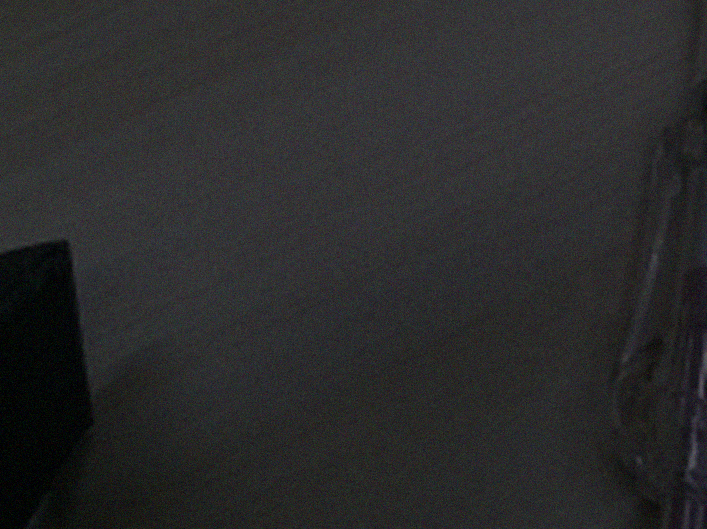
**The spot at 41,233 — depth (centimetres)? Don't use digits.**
eleven centimetres

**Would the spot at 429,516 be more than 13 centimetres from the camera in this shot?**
no

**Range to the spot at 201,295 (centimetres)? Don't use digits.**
eleven centimetres

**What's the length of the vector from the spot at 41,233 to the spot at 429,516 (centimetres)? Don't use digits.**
seven centimetres

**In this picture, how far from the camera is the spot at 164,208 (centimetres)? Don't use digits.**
eleven centimetres

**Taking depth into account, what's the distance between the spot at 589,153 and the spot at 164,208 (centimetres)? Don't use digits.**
six centimetres

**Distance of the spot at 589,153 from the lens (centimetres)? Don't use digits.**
eleven centimetres

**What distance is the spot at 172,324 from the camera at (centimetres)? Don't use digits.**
eleven centimetres

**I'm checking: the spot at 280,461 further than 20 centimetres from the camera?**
no

